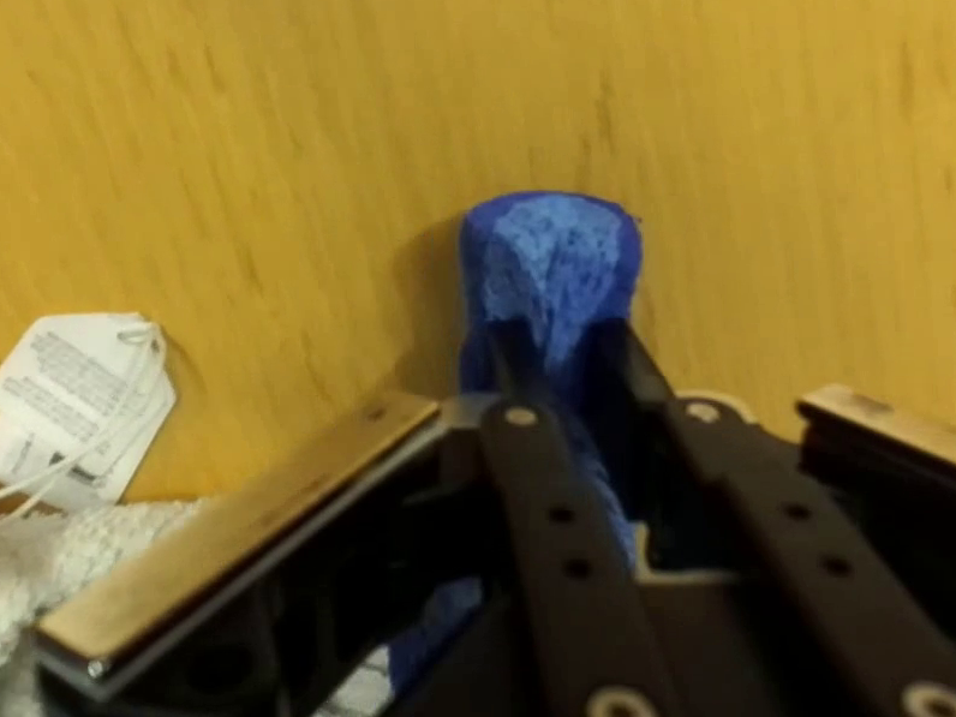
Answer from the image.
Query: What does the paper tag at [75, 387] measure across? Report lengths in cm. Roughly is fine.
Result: 3
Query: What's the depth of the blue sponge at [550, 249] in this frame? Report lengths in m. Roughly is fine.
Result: 0.16
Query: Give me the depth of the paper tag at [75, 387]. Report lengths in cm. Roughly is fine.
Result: 19
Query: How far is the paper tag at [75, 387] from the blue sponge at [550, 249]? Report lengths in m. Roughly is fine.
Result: 0.11
